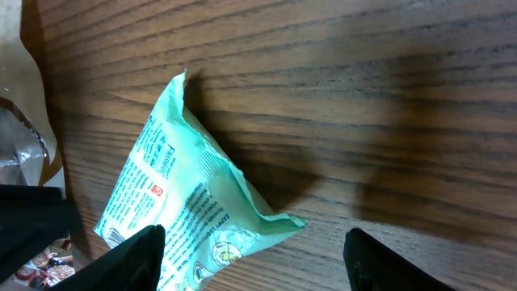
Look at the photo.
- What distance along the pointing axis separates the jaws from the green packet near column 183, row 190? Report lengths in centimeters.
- 2.1 cm
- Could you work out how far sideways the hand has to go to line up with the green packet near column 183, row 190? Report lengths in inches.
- 1.2 in to the left
